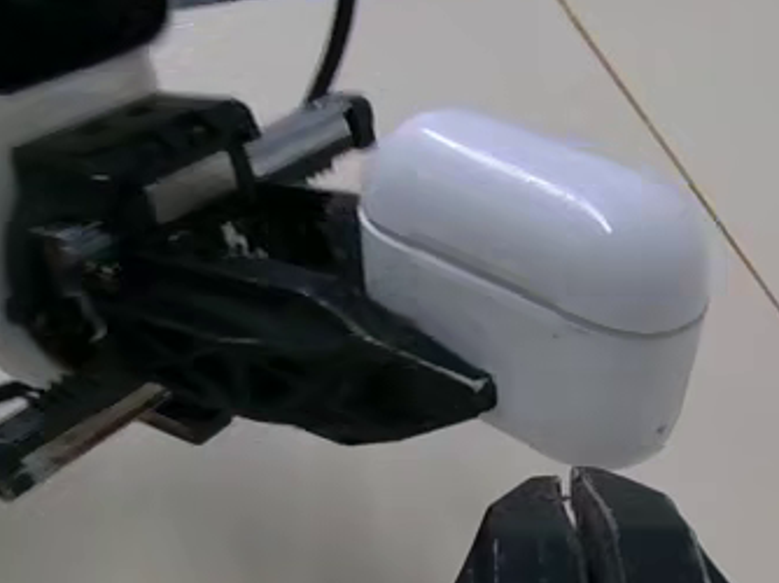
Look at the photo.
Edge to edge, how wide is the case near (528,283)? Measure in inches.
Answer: ~1.2 inches
